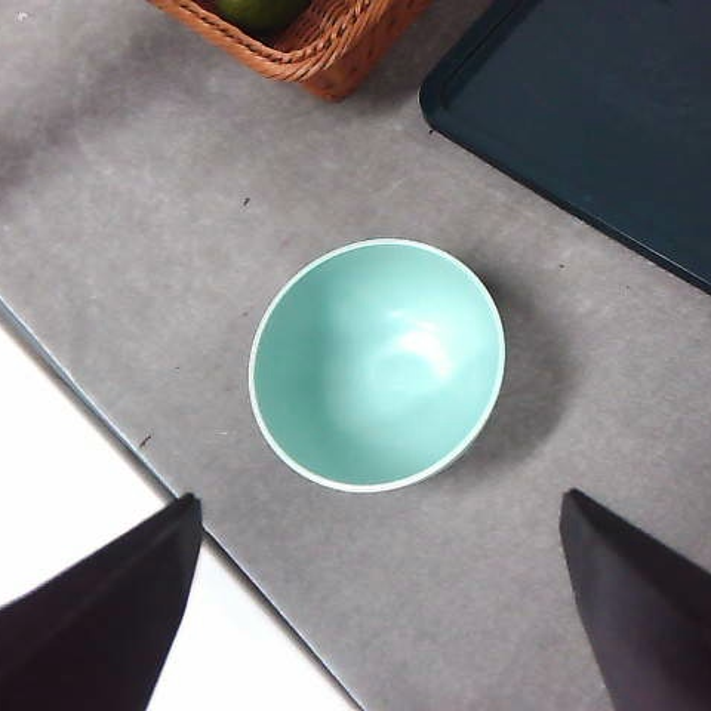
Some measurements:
* **wrist cam up-down from the gripper's centerline to the dark tray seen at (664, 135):** 0.051 meters up
* **gripper advance to level with the teal bowl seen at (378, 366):** 0.220 meters
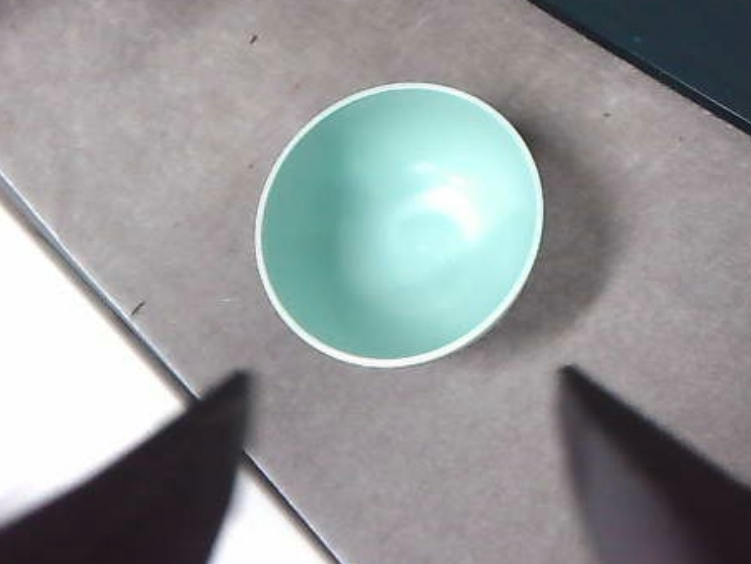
* **gripper advance to level with the teal bowl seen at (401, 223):** 0.221 meters
